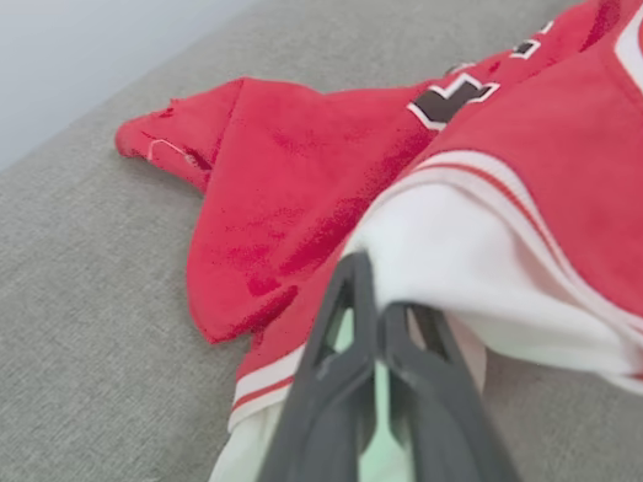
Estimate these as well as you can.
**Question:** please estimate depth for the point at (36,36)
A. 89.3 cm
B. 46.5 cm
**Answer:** B. 46.5 cm

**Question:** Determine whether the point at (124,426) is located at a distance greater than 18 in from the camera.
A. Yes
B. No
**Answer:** B. No

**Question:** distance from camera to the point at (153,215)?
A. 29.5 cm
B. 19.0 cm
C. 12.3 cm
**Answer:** A. 29.5 cm

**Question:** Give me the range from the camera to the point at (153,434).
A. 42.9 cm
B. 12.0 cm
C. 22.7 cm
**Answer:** C. 22.7 cm

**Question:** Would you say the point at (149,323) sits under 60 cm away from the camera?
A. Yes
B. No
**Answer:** A. Yes

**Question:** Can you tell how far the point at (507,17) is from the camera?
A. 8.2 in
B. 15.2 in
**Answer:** B. 15.2 in

